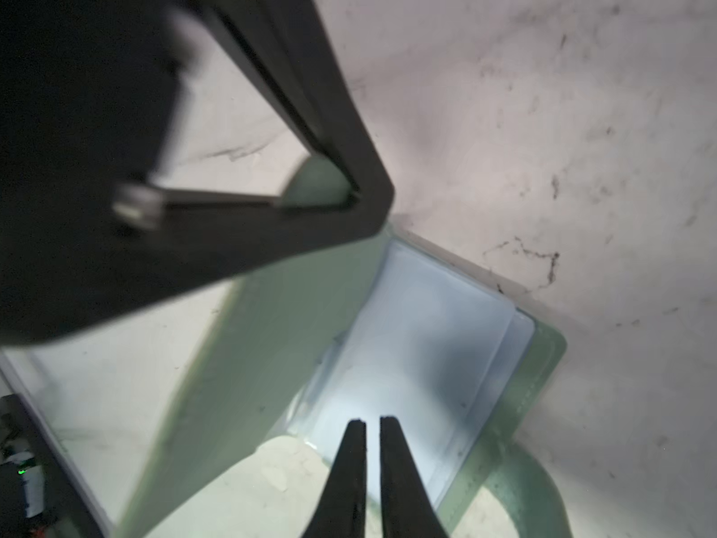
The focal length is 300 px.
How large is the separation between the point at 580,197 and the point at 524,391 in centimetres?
6.7

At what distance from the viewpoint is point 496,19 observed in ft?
0.379

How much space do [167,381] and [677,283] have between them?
0.260 meters

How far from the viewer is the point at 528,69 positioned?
0.110 metres

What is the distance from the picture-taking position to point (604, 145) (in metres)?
0.099

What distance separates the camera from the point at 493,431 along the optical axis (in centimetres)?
11.3

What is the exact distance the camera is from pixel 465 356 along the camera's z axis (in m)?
0.118

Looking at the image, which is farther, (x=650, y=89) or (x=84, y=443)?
(x=84, y=443)

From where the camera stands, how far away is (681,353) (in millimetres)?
90

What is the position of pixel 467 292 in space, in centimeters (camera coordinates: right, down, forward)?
(4.3, 0.9, 11.8)

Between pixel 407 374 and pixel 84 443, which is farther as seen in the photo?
pixel 84 443

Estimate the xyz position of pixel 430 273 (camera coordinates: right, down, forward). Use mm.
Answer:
(30, 2, 125)

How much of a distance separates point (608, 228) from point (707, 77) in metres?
0.049

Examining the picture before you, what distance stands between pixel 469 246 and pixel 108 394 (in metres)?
0.280

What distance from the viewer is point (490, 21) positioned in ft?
0.383

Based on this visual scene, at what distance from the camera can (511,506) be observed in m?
0.110

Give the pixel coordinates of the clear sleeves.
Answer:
[410,348]
